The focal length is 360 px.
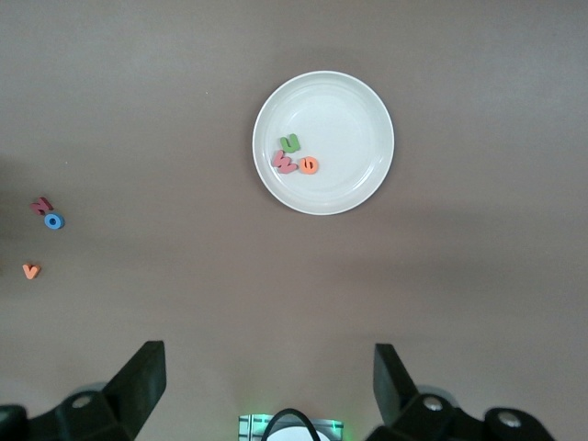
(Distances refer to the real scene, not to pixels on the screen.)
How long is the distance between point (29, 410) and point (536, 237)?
3.118 ft

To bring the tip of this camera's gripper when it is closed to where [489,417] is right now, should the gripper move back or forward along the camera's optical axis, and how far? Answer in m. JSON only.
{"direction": "back", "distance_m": 0.066}

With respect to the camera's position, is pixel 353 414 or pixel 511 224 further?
pixel 353 414

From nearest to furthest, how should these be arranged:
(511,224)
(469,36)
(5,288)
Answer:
(469,36)
(511,224)
(5,288)

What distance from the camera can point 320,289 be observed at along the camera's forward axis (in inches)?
23.16

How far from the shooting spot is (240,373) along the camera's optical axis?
640 millimetres

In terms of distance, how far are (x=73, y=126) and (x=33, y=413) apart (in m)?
0.56

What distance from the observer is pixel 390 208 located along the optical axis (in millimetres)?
546

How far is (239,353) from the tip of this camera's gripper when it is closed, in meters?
0.50

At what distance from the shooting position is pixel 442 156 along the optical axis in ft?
1.72

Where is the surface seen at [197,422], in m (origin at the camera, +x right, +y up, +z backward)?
(-0.188, -0.383, -0.674)

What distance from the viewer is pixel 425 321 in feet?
1.98

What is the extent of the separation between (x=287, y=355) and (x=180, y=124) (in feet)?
1.38

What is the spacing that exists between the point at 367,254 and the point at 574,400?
1.593 feet

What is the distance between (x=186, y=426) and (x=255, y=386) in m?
0.17

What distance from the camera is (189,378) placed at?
0.65 meters

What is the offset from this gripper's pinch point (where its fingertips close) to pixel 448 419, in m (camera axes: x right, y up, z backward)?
(0.053, 0.005, 0.065)

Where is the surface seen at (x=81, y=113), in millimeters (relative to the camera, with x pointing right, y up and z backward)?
(-312, 158, -512)

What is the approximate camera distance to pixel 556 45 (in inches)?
18.86

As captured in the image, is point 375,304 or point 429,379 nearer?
point 375,304

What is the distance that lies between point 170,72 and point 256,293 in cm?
36.1

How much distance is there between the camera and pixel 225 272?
58.2 cm

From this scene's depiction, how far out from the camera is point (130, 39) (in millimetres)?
483

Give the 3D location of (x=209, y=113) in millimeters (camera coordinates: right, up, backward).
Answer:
(-124, 156, -510)

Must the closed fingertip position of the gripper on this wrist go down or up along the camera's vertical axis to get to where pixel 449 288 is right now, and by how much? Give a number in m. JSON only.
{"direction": "down", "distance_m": 0.049}

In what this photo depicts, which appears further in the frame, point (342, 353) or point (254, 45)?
point (342, 353)

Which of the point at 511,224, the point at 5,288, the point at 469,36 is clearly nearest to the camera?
the point at 469,36
